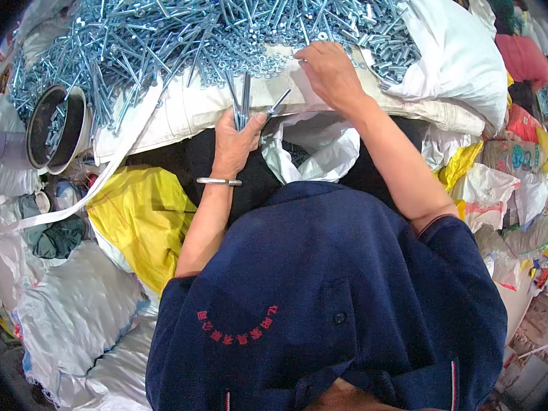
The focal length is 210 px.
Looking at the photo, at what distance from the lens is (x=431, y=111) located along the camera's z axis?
368 mm

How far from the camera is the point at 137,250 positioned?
0.426 metres

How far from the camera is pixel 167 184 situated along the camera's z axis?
50.2 centimetres

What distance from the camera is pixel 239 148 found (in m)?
0.331

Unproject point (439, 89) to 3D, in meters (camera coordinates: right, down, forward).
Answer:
(0.350, -0.249, 0.293)

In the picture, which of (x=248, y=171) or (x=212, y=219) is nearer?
(x=212, y=219)

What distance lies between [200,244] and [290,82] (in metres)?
0.327

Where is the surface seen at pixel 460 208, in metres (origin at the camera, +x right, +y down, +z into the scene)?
(0.599, 0.013, 0.478)

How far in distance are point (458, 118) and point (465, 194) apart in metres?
0.364

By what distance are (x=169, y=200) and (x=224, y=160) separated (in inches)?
9.40

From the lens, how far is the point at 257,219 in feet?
1.009

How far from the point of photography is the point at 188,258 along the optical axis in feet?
1.090

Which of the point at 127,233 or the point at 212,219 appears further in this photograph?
the point at 127,233

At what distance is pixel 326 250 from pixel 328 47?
0.287m

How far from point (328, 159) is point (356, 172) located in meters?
0.103

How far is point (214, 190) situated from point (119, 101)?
29.8cm

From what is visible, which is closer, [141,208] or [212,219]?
[212,219]

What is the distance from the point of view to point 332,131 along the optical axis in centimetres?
56.5

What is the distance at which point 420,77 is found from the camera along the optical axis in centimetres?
29.1

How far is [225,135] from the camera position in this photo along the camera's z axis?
0.326 m

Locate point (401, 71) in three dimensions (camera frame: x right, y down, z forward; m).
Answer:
(0.266, -0.284, 0.316)
